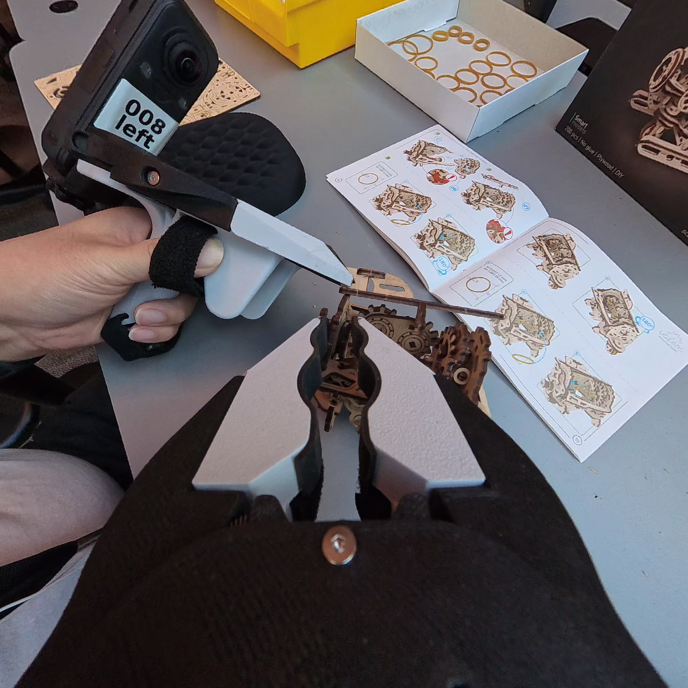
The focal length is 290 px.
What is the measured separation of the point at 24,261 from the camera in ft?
0.456

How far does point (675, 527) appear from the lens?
6.90 inches

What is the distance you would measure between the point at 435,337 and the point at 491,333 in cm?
7.9

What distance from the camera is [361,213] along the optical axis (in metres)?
0.254

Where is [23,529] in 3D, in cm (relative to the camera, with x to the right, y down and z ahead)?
(-19.0, 11.0, 17.1)

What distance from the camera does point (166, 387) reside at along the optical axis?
20.0cm

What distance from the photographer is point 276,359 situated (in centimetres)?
10.2

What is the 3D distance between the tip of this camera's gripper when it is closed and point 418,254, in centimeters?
11.6

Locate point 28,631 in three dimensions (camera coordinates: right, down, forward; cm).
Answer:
(-15.9, 14.5, 14.5)

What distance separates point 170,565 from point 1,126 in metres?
1.995

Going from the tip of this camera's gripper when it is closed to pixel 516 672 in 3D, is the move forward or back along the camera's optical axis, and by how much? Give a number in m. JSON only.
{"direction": "back", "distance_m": 0.115}

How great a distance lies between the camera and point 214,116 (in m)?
0.273

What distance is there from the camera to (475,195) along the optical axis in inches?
10.18

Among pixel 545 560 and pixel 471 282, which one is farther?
pixel 471 282

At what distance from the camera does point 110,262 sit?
0.141 m

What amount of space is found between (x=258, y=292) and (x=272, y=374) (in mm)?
100

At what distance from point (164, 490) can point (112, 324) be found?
15.4cm

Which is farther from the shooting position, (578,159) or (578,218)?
(578,159)

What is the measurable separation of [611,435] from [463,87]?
0.381 meters

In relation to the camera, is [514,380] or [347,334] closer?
[347,334]

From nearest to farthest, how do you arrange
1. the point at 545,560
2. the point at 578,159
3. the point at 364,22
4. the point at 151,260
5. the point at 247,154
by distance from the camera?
the point at 545,560 < the point at 151,260 < the point at 247,154 < the point at 578,159 < the point at 364,22

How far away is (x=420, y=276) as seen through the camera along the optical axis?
0.760 feet

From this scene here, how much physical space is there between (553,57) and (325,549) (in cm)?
51.6

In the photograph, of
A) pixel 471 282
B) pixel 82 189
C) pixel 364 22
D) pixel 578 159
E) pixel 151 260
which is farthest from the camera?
pixel 364 22

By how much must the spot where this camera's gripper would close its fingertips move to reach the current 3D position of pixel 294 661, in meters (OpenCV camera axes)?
(-0.005, 0.056, -0.115)

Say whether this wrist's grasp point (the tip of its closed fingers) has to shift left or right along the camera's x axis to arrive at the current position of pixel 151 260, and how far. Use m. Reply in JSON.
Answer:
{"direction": "left", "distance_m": 0.091}

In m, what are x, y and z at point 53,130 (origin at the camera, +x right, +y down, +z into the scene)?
(-0.159, -0.117, 0.158)
